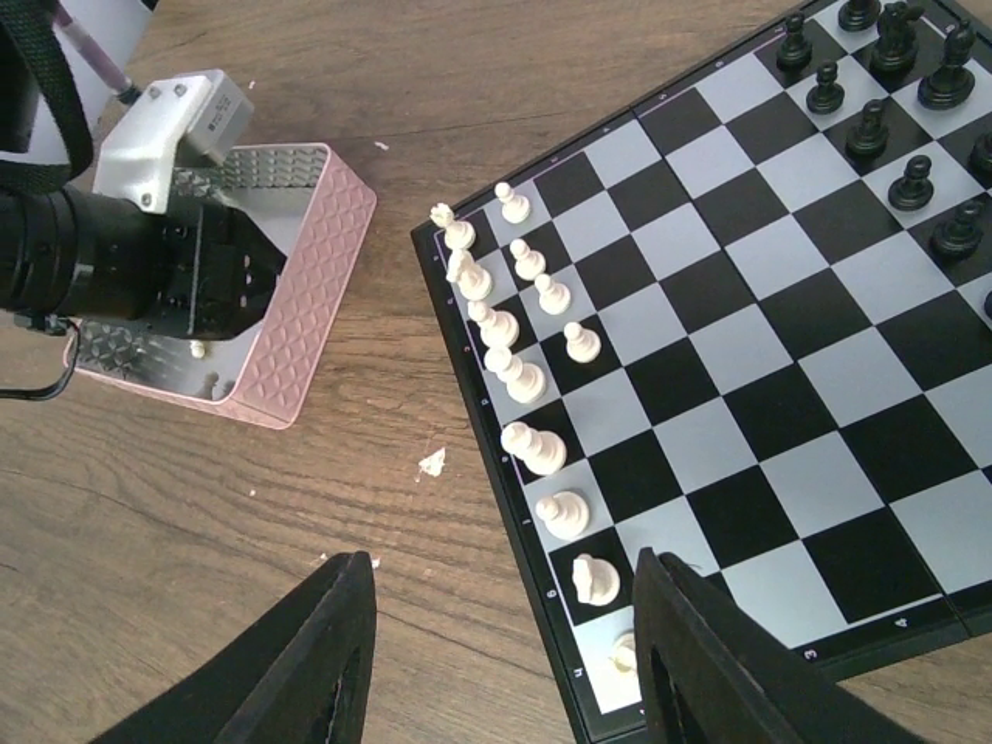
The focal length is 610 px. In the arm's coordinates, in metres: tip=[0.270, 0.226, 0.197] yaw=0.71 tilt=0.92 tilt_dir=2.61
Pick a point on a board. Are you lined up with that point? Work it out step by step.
Board: pixel (777, 422)
Going straight down, the gripper lands at: (671, 620)
Offset right in the image ≈ 0.050 m
Offset up in the image ≈ 0.073 m
Image right, in the arm's axes = (cos(yaw), sin(yaw)) = (cos(0.71), sin(0.71)) = (0.758, 0.652)
Image up, in the arm's axes = (-sin(yaw), cos(yaw)) = (-0.652, 0.758)
Move = offset right × image right + offset up × image up = 0.050 × (0.758, 0.652) + 0.073 × (-0.652, 0.758) = (-0.010, 0.088) m
Target = tip + move = (0.270, 0.226) + (-0.010, 0.088) = (0.260, 0.314) m
Length of the move = √((-0.010)² + 0.088²) = 0.089 m
Lined up (within 0.02 m)? 0.089 ≥ 0.02, so no
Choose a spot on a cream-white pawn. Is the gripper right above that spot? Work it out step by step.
Cream-white pawn: pixel (498, 326)
Going straight down, the gripper lands at: (671, 620)
Offset right in the image ≈ -0.065 m
Offset up in the image ≈ 0.133 m
Image right, in the arm's axes = (cos(yaw), sin(yaw)) = (cos(0.71), sin(0.71)) = (0.758, 0.652)
Image up, in the arm's axes = (-sin(yaw), cos(yaw)) = (-0.652, 0.758)
Move = offset right × image right + offset up × image up = -0.065 × (0.758, 0.652) + 0.133 × (-0.652, 0.758) = (-0.136, 0.058) m
Target = tip + move = (0.270, 0.226) + (-0.136, 0.058) = (0.134, 0.284) m
Length of the move = √((-0.136)² + 0.058²) = 0.148 m
Lined up (within 0.02 m)? 0.148 ≥ 0.02, so no
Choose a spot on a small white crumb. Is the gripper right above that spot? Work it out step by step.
Small white crumb: pixel (431, 464)
Going straight down, the gripper lands at: (671, 620)
Offset right in the image ≈ -0.117 m
Offset up in the image ≈ 0.077 m
Image right, in the arm's axes = (cos(yaw), sin(yaw)) = (cos(0.71), sin(0.71)) = (0.758, 0.652)
Image up, in the arm's axes = (-sin(yaw), cos(yaw)) = (-0.652, 0.758)
Move = offset right × image right + offset up × image up = -0.117 × (0.758, 0.652) + 0.077 × (-0.652, 0.758) = (-0.139, -0.018) m
Target = tip + move = (0.270, 0.226) + (-0.139, -0.018) = (0.131, 0.208) m
Length of the move = √((-0.139)² + (-0.018)²) = 0.140 m
Lined up (within 0.02 m)? 0.140 ≥ 0.02, so no
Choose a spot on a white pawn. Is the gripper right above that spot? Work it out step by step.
White pawn: pixel (515, 202)
Going straight down, the gripper lands at: (671, 620)
Offset right in the image ≈ -0.056 m
Offset up in the image ≈ 0.206 m
Image right, in the arm's axes = (cos(yaw), sin(yaw)) = (cos(0.71), sin(0.71)) = (0.758, 0.652)
Image up, in the arm's axes = (-sin(yaw), cos(yaw)) = (-0.652, 0.758)
Move = offset right × image right + offset up × image up = -0.056 × (0.758, 0.652) + 0.206 × (-0.652, 0.758) = (-0.177, 0.120) m
Target = tip + move = (0.270, 0.226) + (-0.177, 0.120) = (0.093, 0.346) m
Length of the move = √((-0.177)² + 0.120²) = 0.214 m
Lined up (within 0.02 m)? 0.214 ≥ 0.02, so no
